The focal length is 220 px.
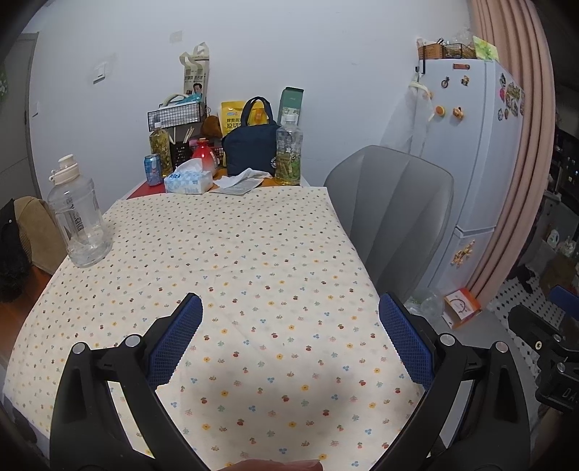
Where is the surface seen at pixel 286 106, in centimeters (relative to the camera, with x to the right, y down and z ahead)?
(-1.4, -58.0, 91.6)

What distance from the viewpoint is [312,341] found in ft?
0.857

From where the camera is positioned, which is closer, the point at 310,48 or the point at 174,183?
the point at 174,183

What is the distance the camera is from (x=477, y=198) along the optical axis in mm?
750

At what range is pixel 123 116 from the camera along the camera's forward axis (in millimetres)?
809

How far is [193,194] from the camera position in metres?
0.634

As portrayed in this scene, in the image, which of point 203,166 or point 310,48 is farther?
point 310,48

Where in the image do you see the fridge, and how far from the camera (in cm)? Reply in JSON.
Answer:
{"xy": [470, 152], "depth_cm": 72.0}

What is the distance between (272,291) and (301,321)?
0.069 metres

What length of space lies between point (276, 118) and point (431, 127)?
0.834 meters

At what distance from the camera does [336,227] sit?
0.513 metres

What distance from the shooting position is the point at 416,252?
54.7cm

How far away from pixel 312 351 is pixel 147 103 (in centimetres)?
122.5

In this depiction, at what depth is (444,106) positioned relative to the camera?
794 mm

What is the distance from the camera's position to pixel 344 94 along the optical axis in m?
0.972

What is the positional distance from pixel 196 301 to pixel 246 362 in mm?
174

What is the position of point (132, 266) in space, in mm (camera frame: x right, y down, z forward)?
(-302, 67, 350)

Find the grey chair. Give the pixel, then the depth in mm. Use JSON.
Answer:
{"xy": [394, 210], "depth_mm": 672}
